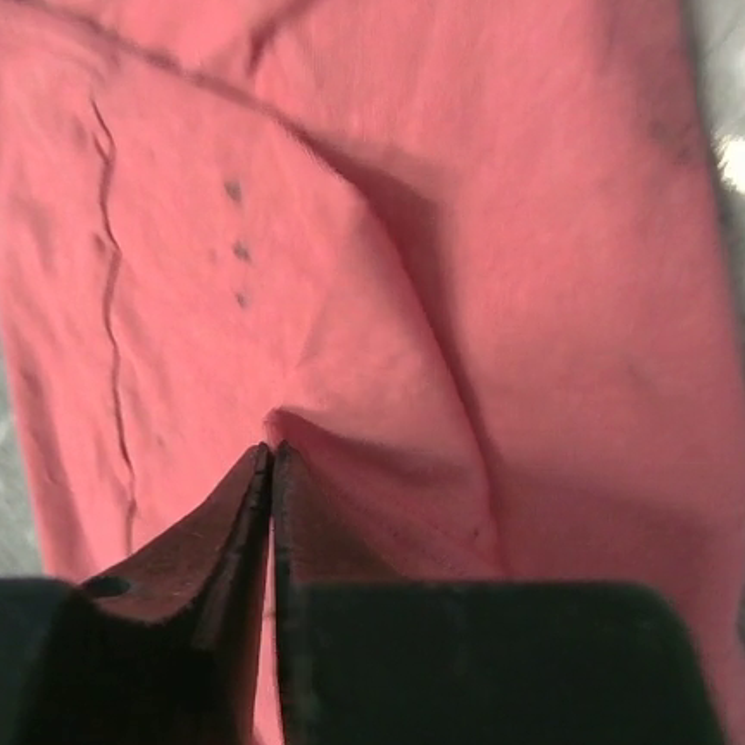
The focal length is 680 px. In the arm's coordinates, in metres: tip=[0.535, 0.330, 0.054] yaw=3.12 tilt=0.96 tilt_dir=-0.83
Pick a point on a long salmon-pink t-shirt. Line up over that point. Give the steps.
Long salmon-pink t-shirt: pixel (507, 228)
Going straight down, the gripper lands at: (340, 439)
Gap right in the picture: about 0.040 m
Gap up in the picture: about 0.051 m
Picture right, in the arm's axes = (cos(yaw), sin(yaw)) = (cos(3.12), sin(3.12)) = (-1.000, 0.022)
Picture up, in the arm's axes = (-sin(yaw), cos(yaw)) = (-0.022, -1.000)
Move = gap right * picture right + gap up * picture up = 0.040 * (-1.000, 0.022) + 0.051 * (-0.022, -1.000) = (-0.041, -0.050) m
Target = tip + move = (0.535, 0.330) + (-0.041, -0.050) = (0.494, 0.280) m
Distance to move = sqrt((-0.041)^2 + (-0.050)^2) = 0.065 m
Lined up already (within 0.02 m)? 0.065 >= 0.02, so no
